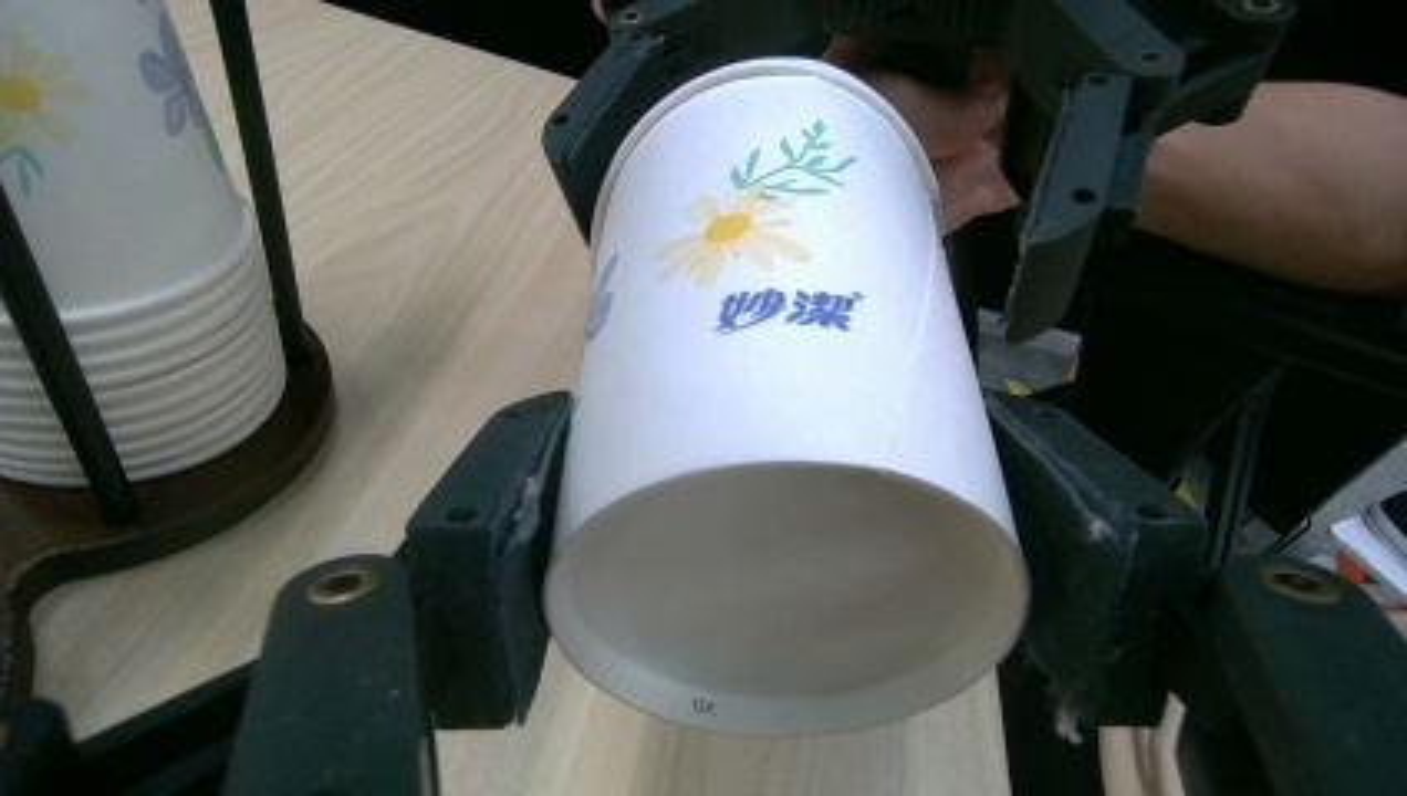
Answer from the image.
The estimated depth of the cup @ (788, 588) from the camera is 7.1cm.
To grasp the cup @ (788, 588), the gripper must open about 4.4cm.
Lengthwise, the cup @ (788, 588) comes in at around 8.9cm.
